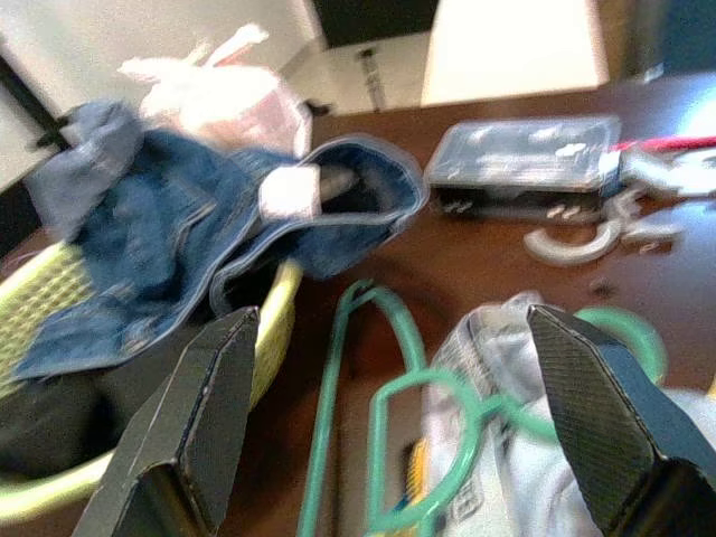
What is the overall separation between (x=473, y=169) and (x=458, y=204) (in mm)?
33

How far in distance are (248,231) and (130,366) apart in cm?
10.5

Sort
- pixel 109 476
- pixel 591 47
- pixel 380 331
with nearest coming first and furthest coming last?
pixel 109 476 < pixel 380 331 < pixel 591 47

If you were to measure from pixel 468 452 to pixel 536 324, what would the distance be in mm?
101

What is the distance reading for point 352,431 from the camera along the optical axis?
0.300 metres

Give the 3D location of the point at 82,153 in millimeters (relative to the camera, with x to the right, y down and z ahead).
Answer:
(-211, -84, 353)

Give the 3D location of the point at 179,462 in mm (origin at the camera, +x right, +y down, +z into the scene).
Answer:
(-25, 29, 66)

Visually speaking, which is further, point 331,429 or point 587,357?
point 331,429

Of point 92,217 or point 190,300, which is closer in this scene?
point 190,300

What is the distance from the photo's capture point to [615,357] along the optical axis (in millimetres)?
81

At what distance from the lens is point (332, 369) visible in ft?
1.113

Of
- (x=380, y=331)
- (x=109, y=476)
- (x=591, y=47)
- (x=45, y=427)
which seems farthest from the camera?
(x=591, y=47)

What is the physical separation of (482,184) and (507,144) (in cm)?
5.4

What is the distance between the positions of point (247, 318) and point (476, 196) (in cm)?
32.9

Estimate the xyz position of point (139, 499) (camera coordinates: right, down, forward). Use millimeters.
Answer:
(-30, 32, 62)

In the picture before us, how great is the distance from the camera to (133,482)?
0.205 feet

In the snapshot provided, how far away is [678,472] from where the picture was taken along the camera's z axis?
0.207ft

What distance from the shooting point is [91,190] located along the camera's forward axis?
0.363m

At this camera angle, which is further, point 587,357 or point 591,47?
point 591,47

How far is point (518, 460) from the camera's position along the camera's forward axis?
0.162 meters

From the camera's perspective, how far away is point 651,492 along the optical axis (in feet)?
0.220

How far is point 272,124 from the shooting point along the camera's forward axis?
0.526 metres

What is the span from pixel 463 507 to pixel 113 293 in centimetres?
26.8
